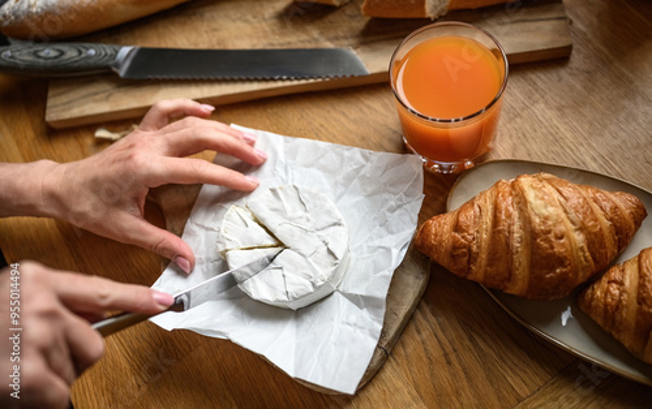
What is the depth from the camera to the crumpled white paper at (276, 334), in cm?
54.1
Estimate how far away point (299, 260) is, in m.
0.532
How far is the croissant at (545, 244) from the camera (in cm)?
49.4
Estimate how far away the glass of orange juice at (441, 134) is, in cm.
55.0
